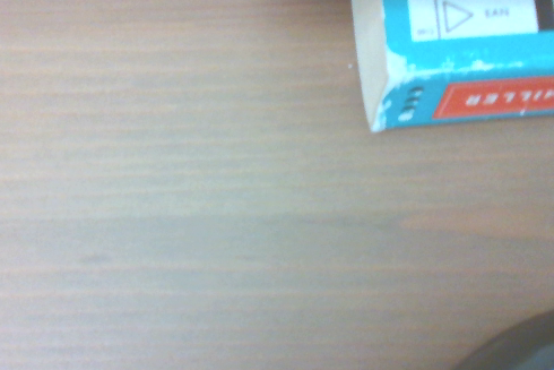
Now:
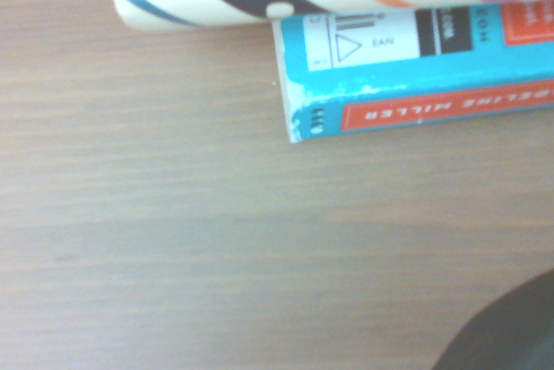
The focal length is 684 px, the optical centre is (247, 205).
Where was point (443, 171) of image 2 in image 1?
[542, 177]
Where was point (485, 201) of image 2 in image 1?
out of view
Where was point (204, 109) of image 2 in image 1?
[264, 91]
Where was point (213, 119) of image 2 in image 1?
[274, 103]
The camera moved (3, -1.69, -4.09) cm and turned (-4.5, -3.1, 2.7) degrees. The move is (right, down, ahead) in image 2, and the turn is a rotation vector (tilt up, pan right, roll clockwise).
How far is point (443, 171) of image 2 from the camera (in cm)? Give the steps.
Same point in image 1: (542, 177)
Lens distortion: small
Corrected for the turn = (542, 177) rotated by (4.5, 3.1, -2.7) degrees = (586, 106)
Parallax in x = 586 - 443 = 143 px
Pixels from centre = 586 - 247 = 339 px
Depth = (focal length * move right - pixels from centre * move ahead) / parallax = (684 * 3 - 339 * (-4.09)) / 143 = (2052 - (-1386.51)) / 143 = 3438.51 / 143 = 24.0 cm
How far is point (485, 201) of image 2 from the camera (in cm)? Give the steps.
Same point in image 1: out of view, so can't triangulate
Estimated depth ≈ 24.1 cm
